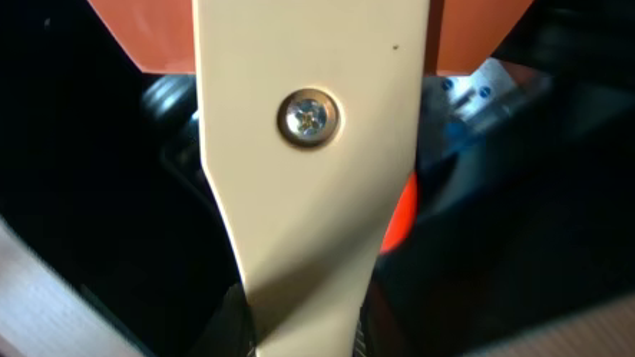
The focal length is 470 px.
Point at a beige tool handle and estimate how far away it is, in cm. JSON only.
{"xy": [310, 17], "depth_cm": 6.6}
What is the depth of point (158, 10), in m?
0.069
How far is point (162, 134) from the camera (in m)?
0.201
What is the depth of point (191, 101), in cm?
19.2
